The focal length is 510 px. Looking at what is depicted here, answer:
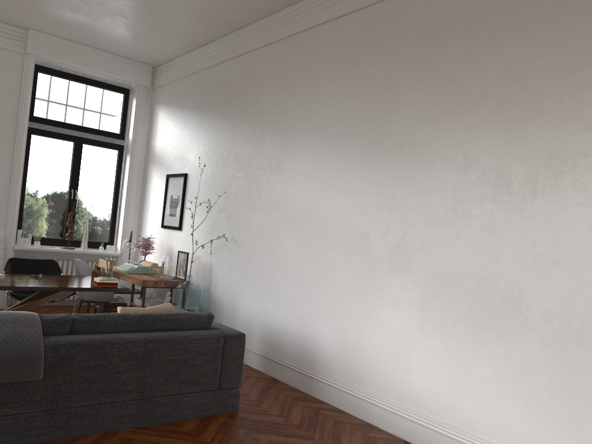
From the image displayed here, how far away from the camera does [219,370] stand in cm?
408

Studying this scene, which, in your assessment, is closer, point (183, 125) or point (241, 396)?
point (241, 396)

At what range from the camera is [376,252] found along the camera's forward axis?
4393 mm

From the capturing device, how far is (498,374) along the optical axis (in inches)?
136

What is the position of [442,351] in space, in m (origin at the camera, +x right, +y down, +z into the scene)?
(1.09, 0.87, 3.80)

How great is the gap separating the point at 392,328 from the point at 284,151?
7.65 ft

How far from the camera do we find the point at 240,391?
4.73 metres

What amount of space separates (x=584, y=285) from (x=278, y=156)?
3371 mm

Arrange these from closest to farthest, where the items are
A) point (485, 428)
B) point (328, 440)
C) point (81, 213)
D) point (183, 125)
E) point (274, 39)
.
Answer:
point (485, 428) < point (328, 440) < point (274, 39) < point (183, 125) < point (81, 213)

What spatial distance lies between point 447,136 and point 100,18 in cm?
496

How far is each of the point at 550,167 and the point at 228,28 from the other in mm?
4582

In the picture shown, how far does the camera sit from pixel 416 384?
13.0 ft

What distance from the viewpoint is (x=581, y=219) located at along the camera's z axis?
123 inches

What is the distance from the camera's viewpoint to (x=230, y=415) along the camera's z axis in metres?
4.08

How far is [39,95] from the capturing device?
773cm

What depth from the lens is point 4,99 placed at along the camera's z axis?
23.6ft

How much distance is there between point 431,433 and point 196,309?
134 inches

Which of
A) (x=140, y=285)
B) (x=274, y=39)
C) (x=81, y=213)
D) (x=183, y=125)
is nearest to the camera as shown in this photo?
(x=274, y=39)

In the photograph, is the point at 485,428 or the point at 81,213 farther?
the point at 81,213

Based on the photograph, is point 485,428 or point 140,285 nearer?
point 485,428

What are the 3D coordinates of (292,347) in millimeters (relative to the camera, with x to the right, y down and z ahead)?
(-38, 1145, 5151)

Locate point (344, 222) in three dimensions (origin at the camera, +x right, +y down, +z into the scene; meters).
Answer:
(0.45, -0.10, 4.72)

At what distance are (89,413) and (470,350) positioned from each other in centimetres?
266
